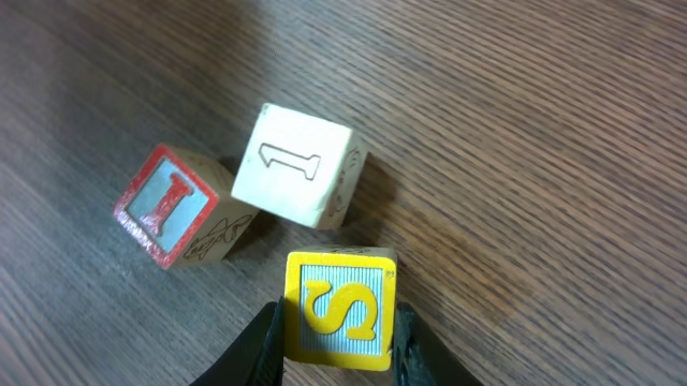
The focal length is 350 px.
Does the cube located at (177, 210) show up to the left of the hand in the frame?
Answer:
Yes
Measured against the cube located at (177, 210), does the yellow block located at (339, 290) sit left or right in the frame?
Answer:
Right
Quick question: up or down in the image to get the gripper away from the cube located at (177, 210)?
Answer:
Down
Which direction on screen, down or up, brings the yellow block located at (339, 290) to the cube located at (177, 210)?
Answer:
Up
